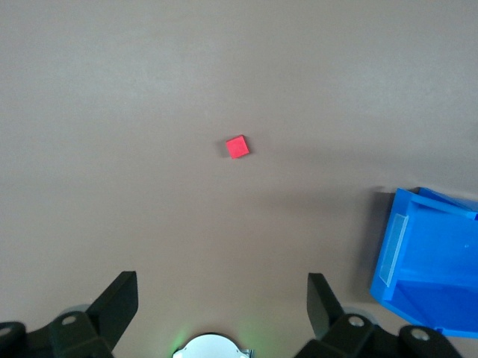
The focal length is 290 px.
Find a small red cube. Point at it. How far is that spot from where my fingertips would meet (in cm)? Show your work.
Where the fingertips would meet: at (223, 291), depth ≈ 16.4 cm
Small red cube: at (236, 145), depth ≈ 57.1 cm
Forward = object depth - fingertip depth = 57.1 - 16.4 = 40.7 cm
Right of the fingertips ≈ 0.1 cm
Down from the fingertips ≈ -13.4 cm
Straight-line distance = √(forward² + right² + down²) = √(40.7² + 0.1² + (-13.4)²) = 42.8 cm
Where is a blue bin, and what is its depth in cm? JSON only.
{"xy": [426, 279], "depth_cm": 62.8}
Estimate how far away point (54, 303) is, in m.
0.667
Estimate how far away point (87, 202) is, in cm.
60.7
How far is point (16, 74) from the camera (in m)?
0.544
